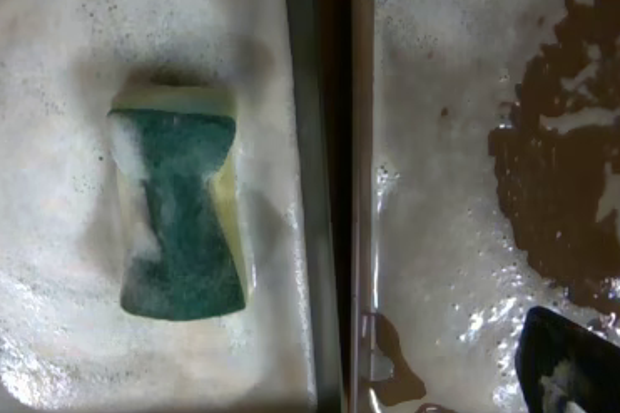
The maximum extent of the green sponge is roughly 0.095 m.
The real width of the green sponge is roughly 0.047 m.
